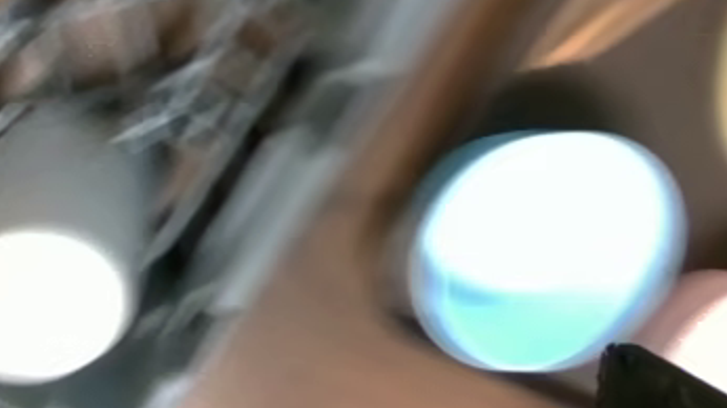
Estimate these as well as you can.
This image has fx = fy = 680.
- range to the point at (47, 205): 22.0cm
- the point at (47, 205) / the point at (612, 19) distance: 28.1cm
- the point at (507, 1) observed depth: 33.3cm
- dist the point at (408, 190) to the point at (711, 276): 19.4cm
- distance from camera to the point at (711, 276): 42.1cm
